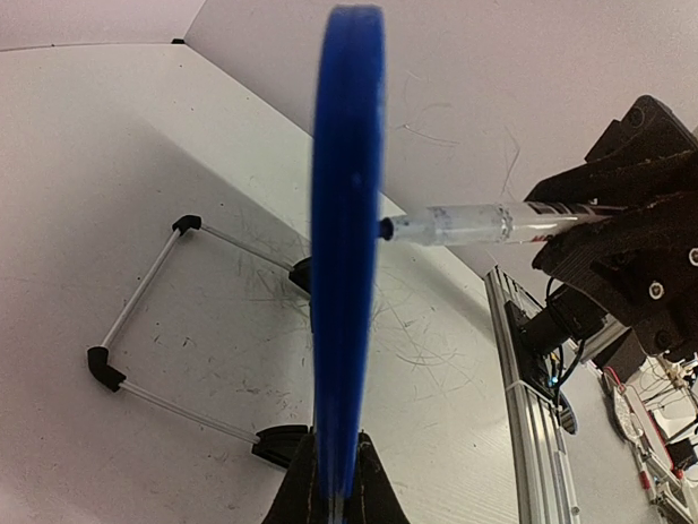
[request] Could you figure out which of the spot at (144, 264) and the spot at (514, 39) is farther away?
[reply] the spot at (514, 39)
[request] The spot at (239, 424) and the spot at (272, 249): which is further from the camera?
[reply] the spot at (272, 249)
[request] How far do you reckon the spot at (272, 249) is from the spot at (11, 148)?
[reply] approx. 24.2 centimetres
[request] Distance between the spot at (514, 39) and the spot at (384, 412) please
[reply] approx. 57.7 centimetres
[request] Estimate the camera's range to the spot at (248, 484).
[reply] approx. 17.8 centimetres
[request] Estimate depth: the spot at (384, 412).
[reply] approx. 28.3 centimetres
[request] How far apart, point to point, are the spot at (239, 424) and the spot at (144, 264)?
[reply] approx. 12.4 centimetres
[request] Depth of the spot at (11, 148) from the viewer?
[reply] approx. 20.6 centimetres
